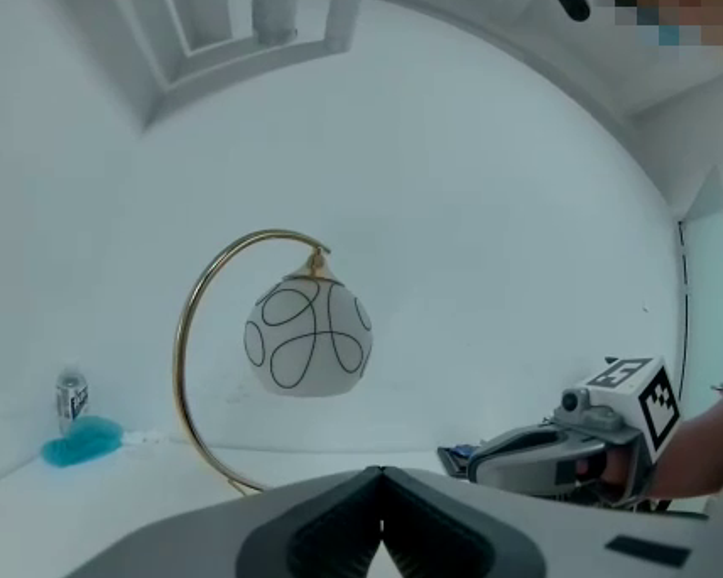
1. What is the depth value of the point at 478,122? (in metres)
roughly 0.812 metres
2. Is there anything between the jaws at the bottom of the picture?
No, nothing
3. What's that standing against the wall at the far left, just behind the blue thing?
A can
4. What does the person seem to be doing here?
Someone seems to be using hand-held grippers at a white table, though the exact task isn't clear.
5. Find the real distance, not the image one, between the lamp at pixel 309,337 and the point at 352,359. (in metres)
roughly 0.044 metres
6. How far does the point at 607,348 lie from the point of view of this shot? (in metres)
roughly 0.838 metres
